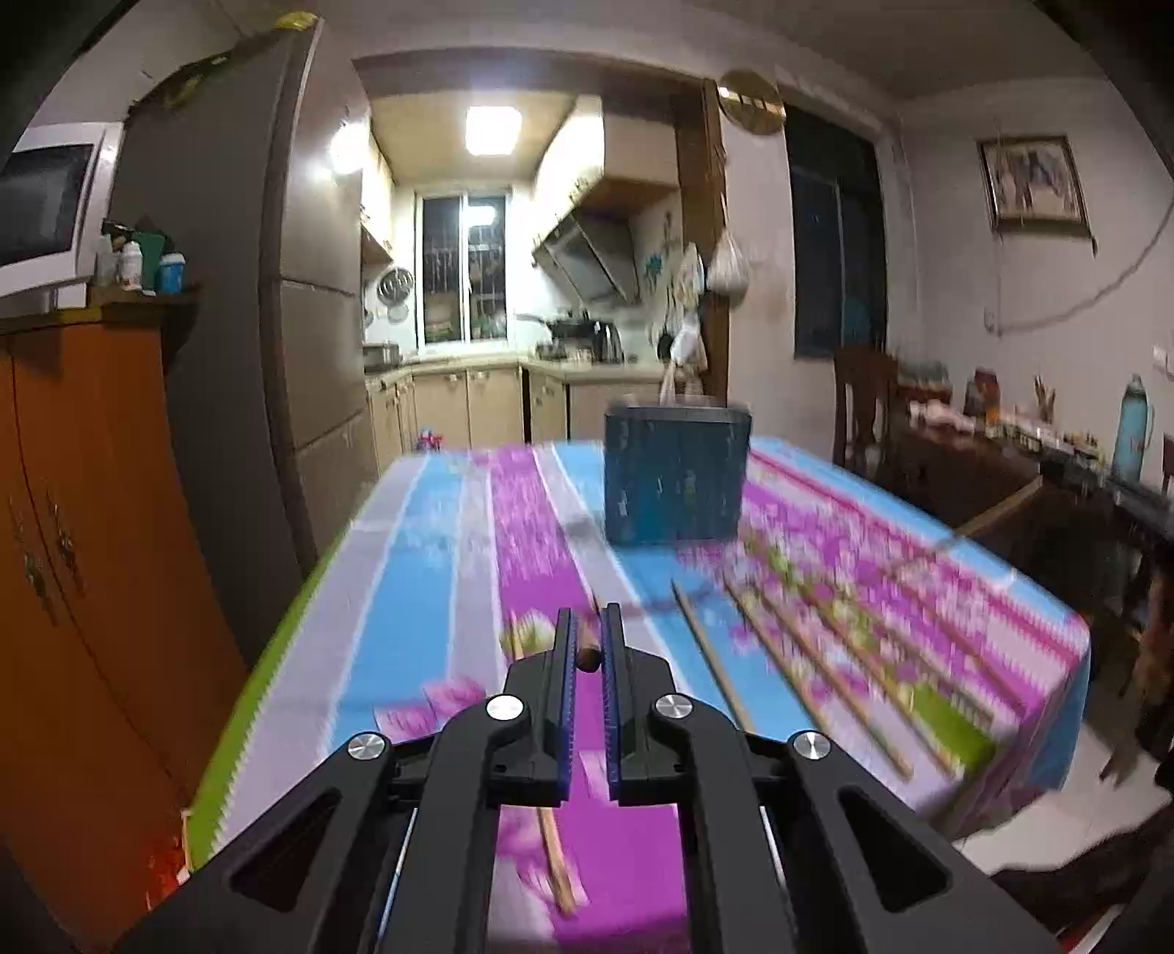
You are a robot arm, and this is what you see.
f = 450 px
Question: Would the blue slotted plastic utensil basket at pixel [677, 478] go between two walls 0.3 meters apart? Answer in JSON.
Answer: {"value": true}

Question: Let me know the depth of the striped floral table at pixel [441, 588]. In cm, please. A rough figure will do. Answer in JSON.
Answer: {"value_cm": 39}

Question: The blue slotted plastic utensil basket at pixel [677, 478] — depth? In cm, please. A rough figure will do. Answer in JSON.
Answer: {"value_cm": 44}

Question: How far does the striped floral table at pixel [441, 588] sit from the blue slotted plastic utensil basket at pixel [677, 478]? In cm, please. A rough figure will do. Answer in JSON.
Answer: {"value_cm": 25}

